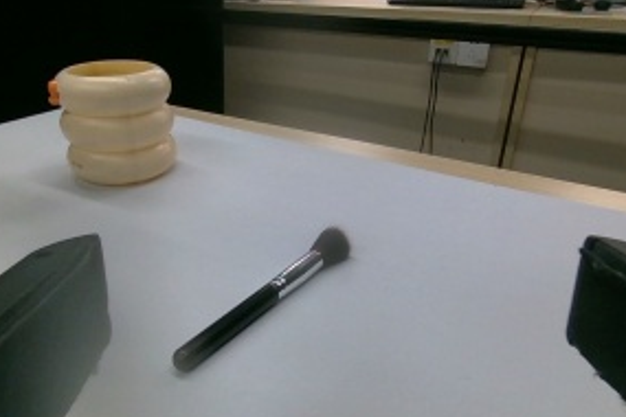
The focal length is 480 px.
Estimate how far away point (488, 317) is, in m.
0.277
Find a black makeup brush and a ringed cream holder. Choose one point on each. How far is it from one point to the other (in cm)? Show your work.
Black makeup brush: pixel (328, 253), depth ≈ 32.1 cm
Ringed cream holder: pixel (110, 93), depth ≈ 39.6 cm
Difference across the image ≈ 21.7 cm
Depth difference = 39.6 - 32.1 = 7.5 cm
Distance = √(difference across the image² + depth difference²) = √(21.7² + 7.5²) = 23.0 cm
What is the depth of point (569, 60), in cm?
132.3
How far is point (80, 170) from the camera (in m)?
0.434
